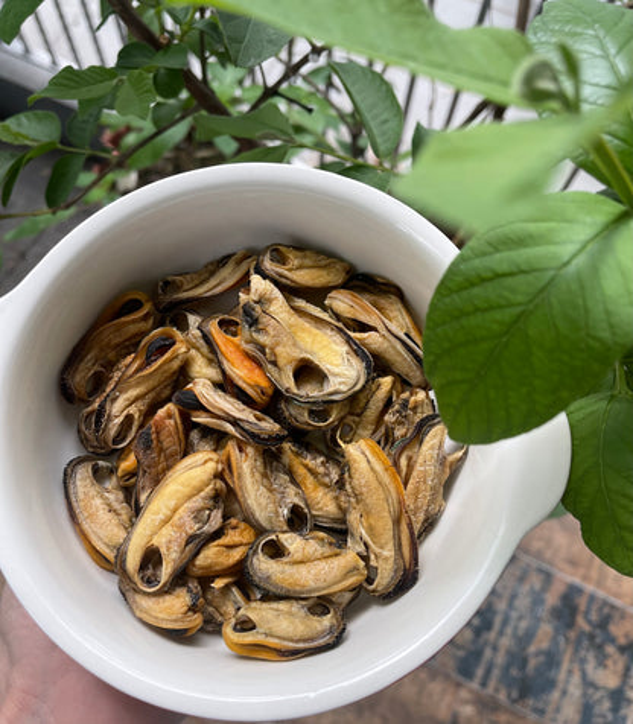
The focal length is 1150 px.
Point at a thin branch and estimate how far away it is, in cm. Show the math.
Position in the image: (286, 76)
Edges: (250, 110), (323, 47)
Size in pixels = sqrt((323 - 250)**2 + (110 - 47)**2) = 96 px
Actual size ~ 4.5 cm
Distance = focal length * actual size / size in pixels = 1150 * 4.5 / 96 = 53.9 cm
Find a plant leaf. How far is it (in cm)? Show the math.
Position in the image: (492, 168)
Edges: (405, 200), (607, 117)
Size in pixels = sqrt((607 - 405)**2 + (200 - 117)**2) = 218 px
Actual size ~ 4.9 cm
Distance = focal length * actual size / size in pixels = 1150 * 4.9 / 218 = 25.8 cm
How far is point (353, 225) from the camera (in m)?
0.441
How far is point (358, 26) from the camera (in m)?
0.295
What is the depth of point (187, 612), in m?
0.411
